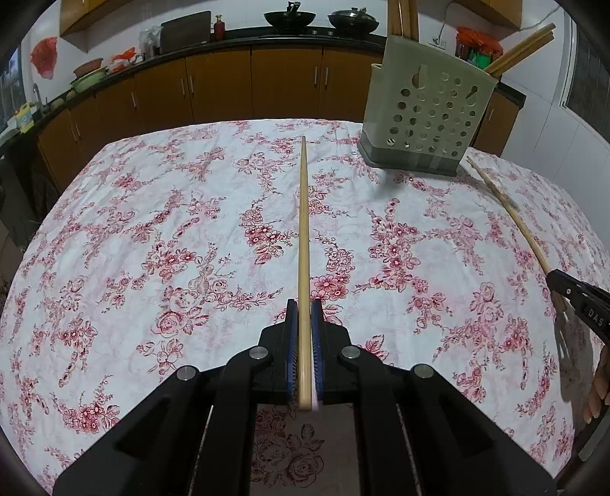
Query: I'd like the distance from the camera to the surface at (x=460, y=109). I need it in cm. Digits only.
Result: 17
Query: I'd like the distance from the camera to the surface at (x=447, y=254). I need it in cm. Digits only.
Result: 16
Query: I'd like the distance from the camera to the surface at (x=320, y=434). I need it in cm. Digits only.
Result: 9
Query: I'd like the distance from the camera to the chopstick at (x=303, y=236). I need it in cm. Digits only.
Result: 15
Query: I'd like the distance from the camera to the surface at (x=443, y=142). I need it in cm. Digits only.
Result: 21
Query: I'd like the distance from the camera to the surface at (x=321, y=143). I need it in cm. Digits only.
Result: 26
